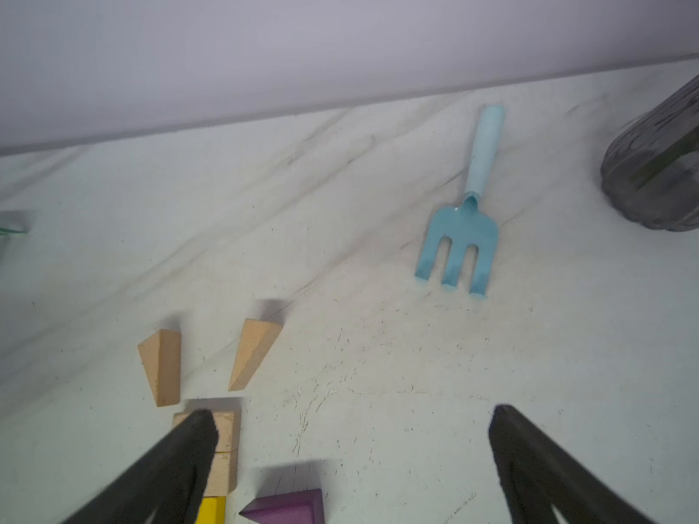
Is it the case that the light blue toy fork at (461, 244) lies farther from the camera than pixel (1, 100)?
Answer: No.
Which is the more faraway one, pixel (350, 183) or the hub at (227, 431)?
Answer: Farther: pixel (350, 183)
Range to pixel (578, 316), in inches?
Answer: Maybe 10.4 inches.
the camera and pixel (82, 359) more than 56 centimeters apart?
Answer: No.
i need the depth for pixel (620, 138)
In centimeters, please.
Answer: Somewhere near 26.9 centimeters.
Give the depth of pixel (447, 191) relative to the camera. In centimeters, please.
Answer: Pixel (447, 191) sits about 32.0 centimeters away.
